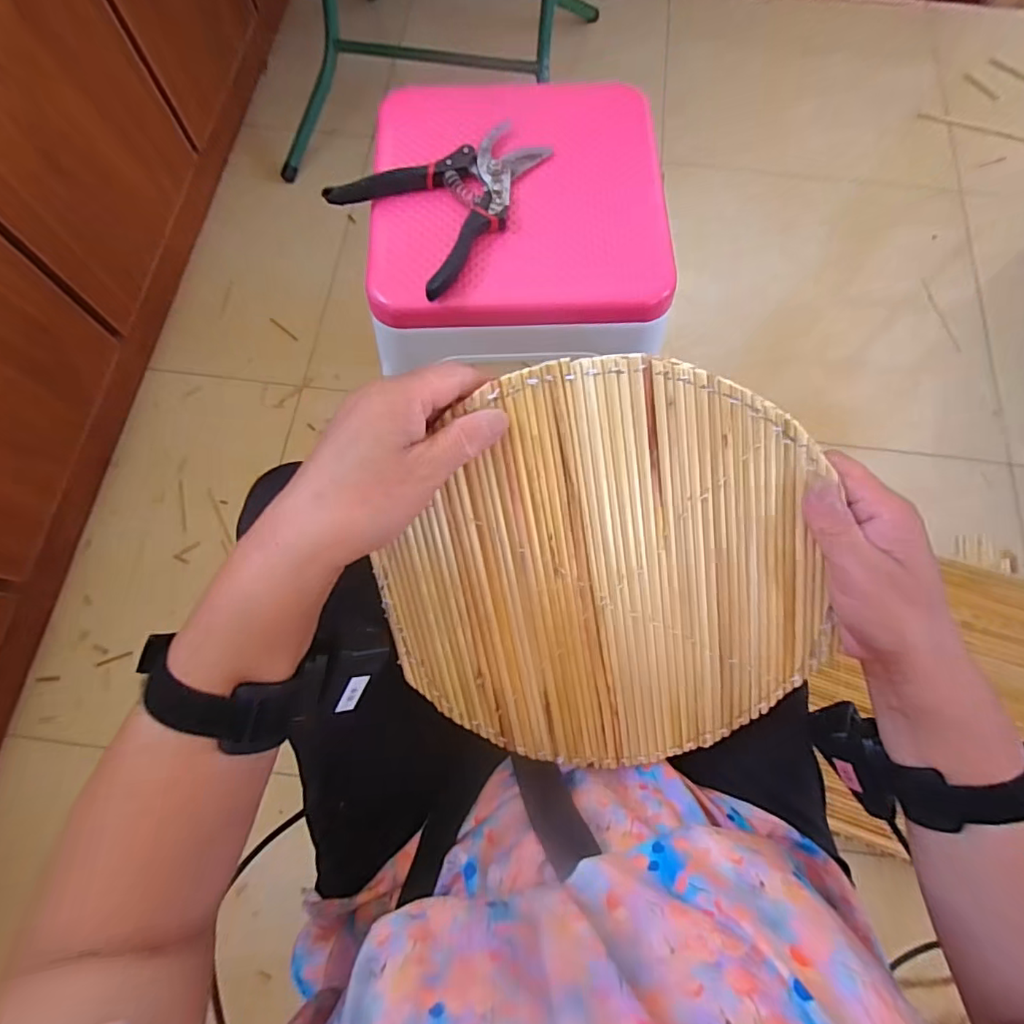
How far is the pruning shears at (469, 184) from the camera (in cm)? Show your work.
Edges: (553, 153), (425, 282)
True size across the view ≈ 15.5 cm
Apparent size = √((553 − 425)² + (282 − 153)²) = 182 px
Focal length ≈ 540 px
Distance from the camera = focal length × true size ÷ apparent size = 540 × 15.5 ÷ 182 = 46.0 cm
